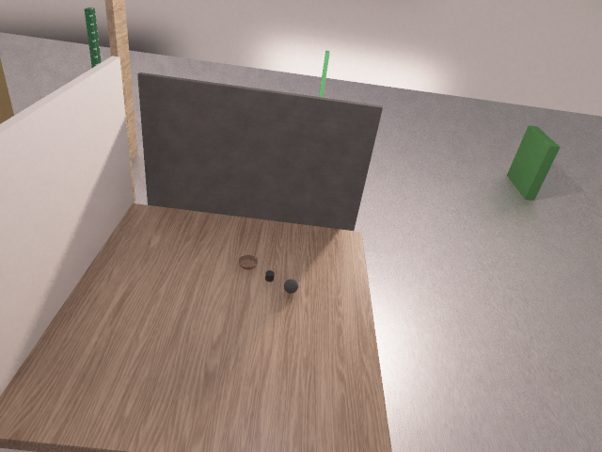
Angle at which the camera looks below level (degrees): 34
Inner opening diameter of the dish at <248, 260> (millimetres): 51
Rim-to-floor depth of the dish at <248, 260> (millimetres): 12
